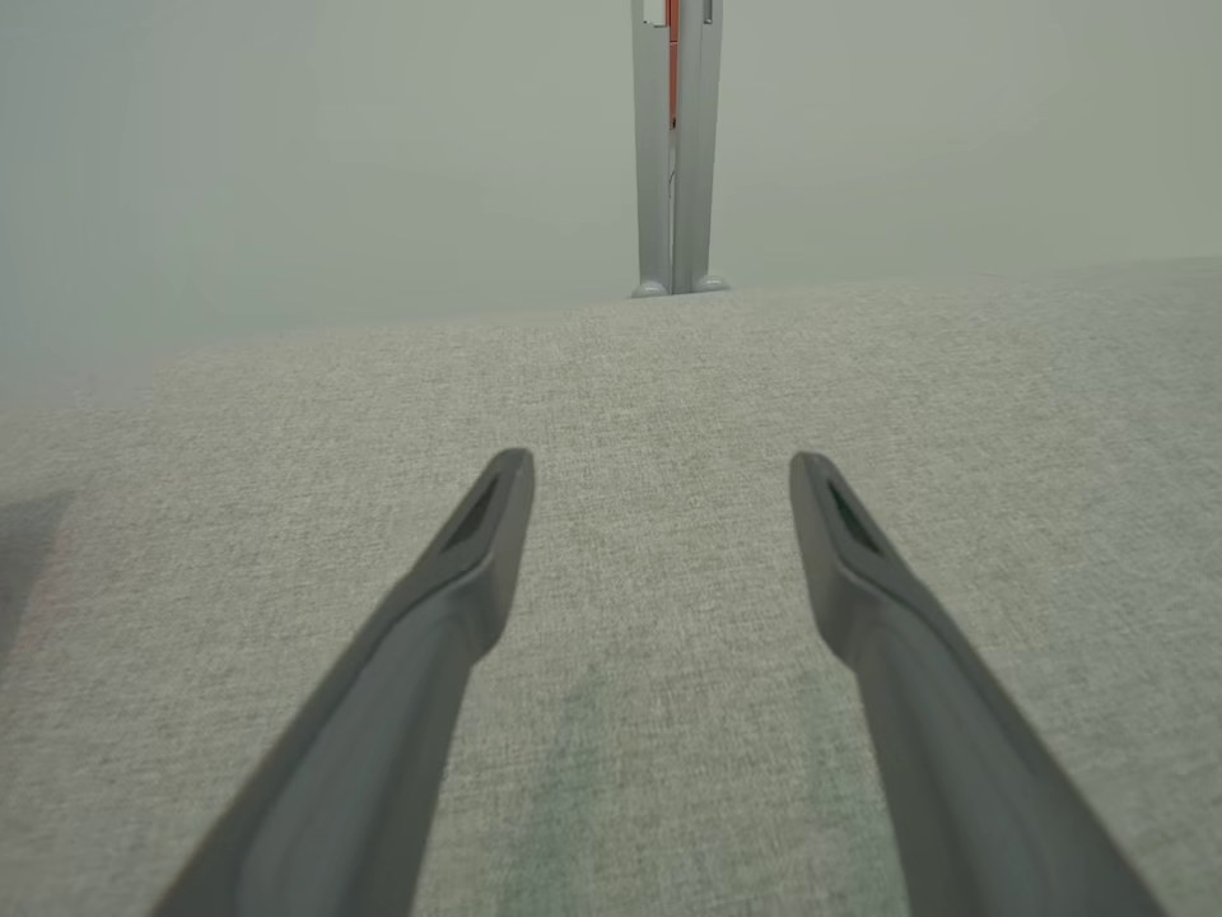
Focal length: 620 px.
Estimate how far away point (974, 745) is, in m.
0.06
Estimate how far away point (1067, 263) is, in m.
0.73
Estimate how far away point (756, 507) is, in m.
0.18
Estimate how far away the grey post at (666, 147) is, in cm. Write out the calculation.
Physical size ≈ 7.6 cm
Edge pixels: (636, 148), (716, 147)
Size in pixels = √((716 - 636)² + (148 - 147)²) = 80 px
Depth = focal length · physical size / size in pixels = 620 · 7.6 / 80 = 58.9 cm
